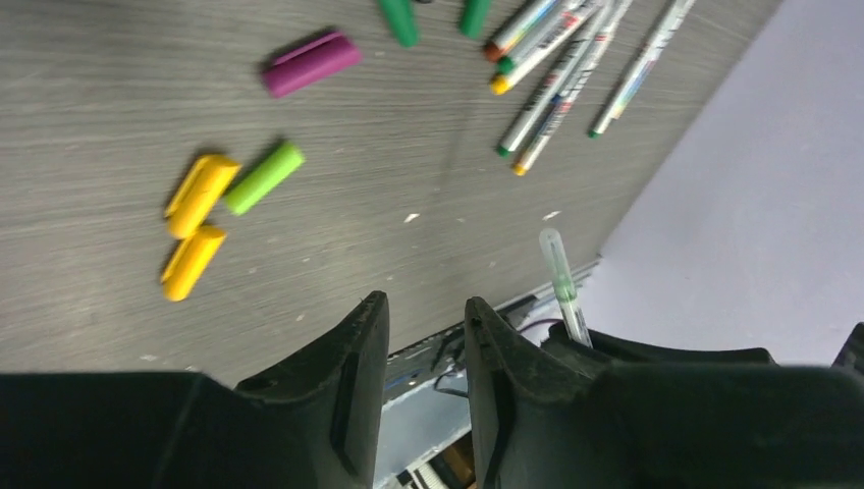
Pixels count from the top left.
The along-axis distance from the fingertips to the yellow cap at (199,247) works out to 4.9 cm.
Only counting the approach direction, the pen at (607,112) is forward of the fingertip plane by 26.6 cm.
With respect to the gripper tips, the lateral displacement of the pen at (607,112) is 16.2 cm to the right.
